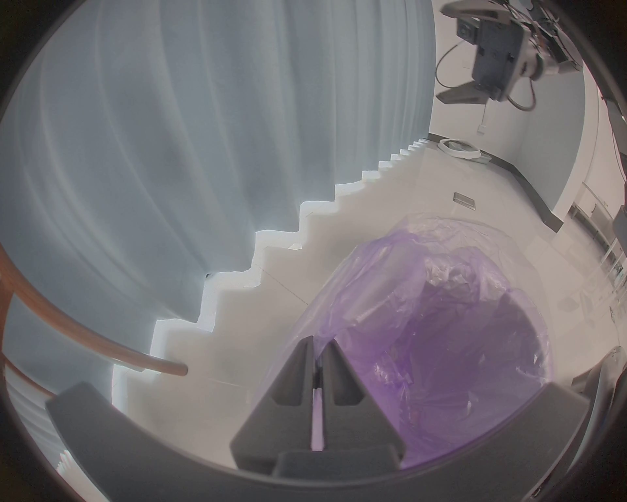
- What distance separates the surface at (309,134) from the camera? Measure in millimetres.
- about 433 millimetres
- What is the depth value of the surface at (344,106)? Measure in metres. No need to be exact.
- about 0.44 metres
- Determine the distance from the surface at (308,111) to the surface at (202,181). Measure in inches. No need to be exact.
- about 14 inches
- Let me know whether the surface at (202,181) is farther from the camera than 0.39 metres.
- no
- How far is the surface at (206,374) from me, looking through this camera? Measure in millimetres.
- about 277 millimetres
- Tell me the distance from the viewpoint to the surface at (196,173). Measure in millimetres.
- about 230 millimetres
